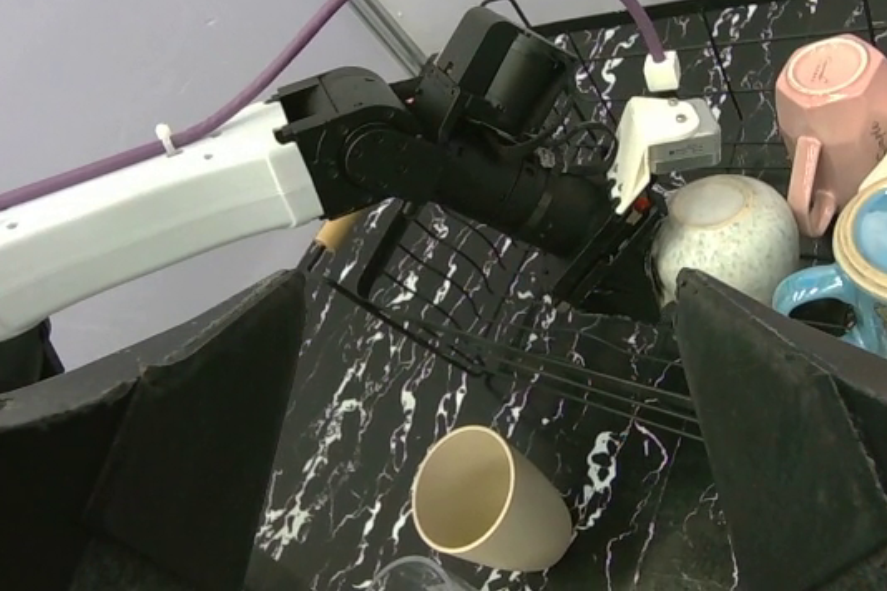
To find the small cup at (502, 518) in the image after spotting the wooden handle at (328, 236), should I look right or left? Return JSON.
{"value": "right"}
If someone pokes the left side of the wooden handle at (328, 236) from the camera's perspective, does it slide farther or closer with respect to the small cup at (502, 518)? Return JSON.
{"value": "closer"}
